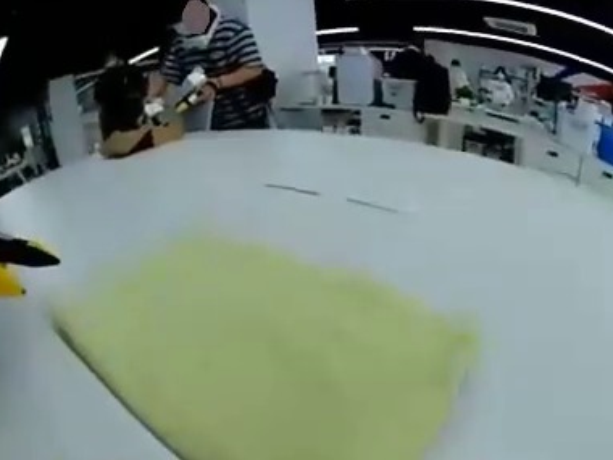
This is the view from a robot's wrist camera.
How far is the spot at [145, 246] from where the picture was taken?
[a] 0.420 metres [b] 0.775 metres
a
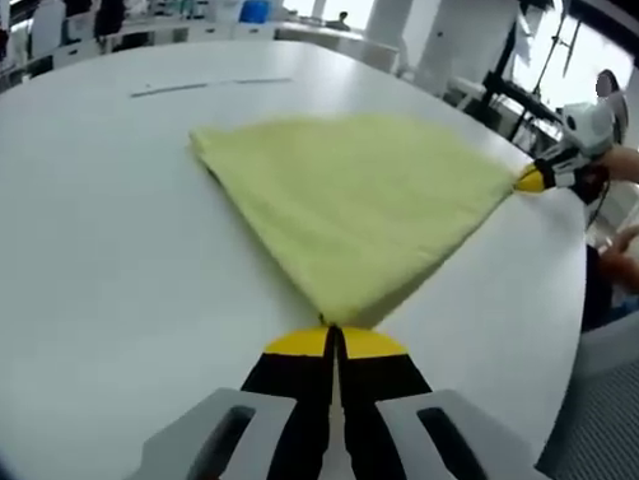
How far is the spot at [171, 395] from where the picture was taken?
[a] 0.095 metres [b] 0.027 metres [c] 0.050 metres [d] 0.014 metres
a
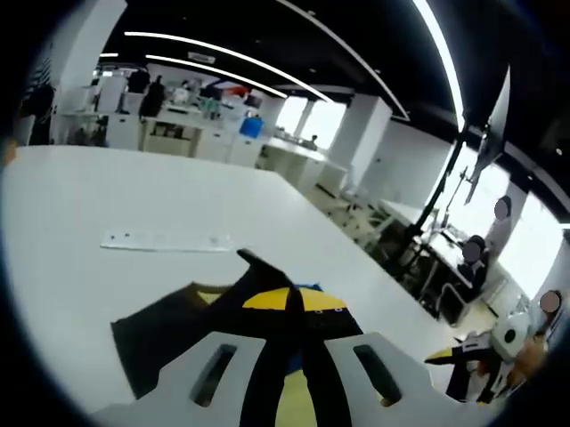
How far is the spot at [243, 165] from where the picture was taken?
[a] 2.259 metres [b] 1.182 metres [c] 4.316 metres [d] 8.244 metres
a
